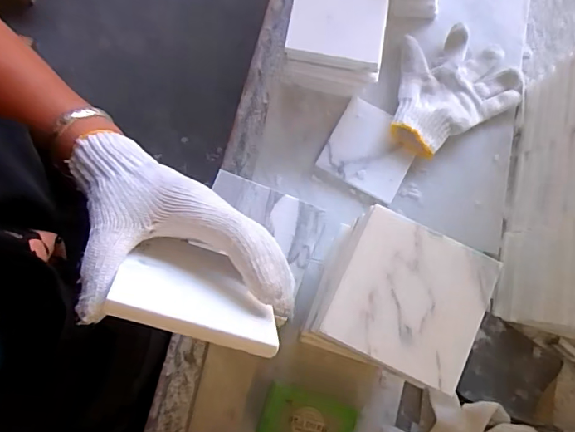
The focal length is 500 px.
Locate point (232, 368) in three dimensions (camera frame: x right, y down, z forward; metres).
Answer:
(-0.060, 0.168, 0.546)

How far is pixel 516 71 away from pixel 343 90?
22.2 centimetres

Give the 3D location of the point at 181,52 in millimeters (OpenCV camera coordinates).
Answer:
(-337, -517, 1574)

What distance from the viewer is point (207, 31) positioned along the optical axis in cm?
162.7

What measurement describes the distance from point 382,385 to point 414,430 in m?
0.058

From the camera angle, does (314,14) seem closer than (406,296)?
No

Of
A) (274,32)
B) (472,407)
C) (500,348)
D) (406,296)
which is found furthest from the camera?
(274,32)

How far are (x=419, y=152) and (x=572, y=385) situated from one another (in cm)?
32.7

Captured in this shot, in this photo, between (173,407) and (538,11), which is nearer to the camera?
(173,407)

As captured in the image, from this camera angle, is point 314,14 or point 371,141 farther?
point 371,141

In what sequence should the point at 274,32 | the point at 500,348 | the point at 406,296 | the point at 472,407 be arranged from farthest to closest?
the point at 274,32, the point at 500,348, the point at 472,407, the point at 406,296

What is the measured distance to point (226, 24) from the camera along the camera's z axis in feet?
5.399

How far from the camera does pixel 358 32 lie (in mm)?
524

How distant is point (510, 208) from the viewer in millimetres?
619

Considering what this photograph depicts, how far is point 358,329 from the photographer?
0.343 meters

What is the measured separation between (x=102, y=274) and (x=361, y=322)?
0.567 ft

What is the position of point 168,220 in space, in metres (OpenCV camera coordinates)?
(-0.075, 0.003, 0.313)

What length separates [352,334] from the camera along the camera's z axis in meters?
0.342

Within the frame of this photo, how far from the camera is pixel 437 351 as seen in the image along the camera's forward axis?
1.126ft

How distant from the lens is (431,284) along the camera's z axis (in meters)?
0.353

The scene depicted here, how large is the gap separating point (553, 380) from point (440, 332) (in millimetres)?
327

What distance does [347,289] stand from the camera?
0.351 metres

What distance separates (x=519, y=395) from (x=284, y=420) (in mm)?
273
